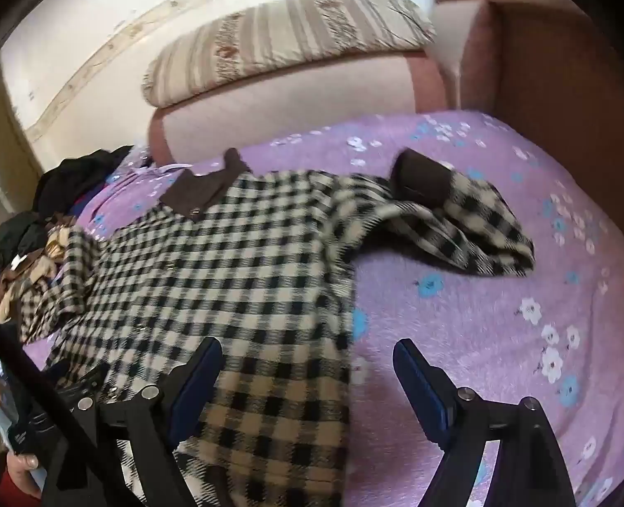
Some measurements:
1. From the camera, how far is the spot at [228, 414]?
Maybe 10.4 cm.
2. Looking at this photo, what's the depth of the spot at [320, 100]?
Roughly 41.2 cm from the viewpoint.
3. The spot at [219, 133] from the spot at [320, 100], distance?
Somewhere around 20.1 cm.
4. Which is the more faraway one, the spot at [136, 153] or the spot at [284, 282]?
That's the spot at [136, 153].
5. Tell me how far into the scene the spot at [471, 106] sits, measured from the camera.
That's 34.5 cm.
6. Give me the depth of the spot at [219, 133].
It's roughly 43.5 cm from the lens.
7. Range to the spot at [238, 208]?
23.0 cm from the camera.
